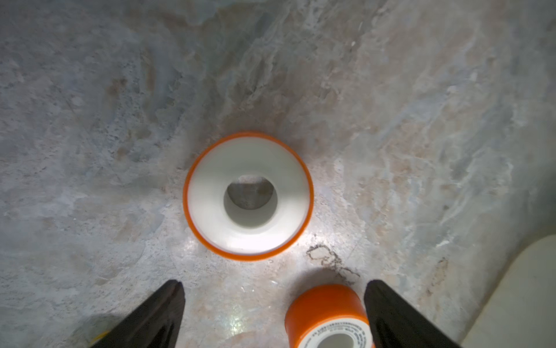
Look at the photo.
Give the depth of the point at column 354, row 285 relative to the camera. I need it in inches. around 6.9 inches
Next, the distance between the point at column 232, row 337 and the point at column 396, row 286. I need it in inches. around 6.2 inches
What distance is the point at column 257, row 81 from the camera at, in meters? around 0.123 meters
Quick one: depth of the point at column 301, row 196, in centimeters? around 12.6 centimeters
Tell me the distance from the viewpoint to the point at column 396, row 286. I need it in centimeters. around 18.0 centimeters
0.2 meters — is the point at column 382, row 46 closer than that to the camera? yes
